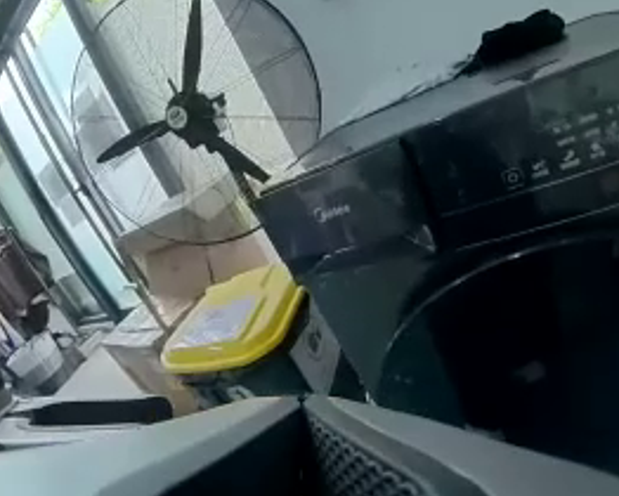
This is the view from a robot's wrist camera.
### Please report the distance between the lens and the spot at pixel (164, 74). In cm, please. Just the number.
94.2

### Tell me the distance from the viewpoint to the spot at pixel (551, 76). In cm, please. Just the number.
25.6

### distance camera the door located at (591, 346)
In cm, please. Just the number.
34.9

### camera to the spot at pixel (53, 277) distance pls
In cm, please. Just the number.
324.2

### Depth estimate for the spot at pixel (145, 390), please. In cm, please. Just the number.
146.3

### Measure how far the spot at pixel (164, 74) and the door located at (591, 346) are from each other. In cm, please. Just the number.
114.8

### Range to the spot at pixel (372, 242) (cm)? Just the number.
39.4

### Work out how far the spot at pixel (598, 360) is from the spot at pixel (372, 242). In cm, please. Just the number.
31.3

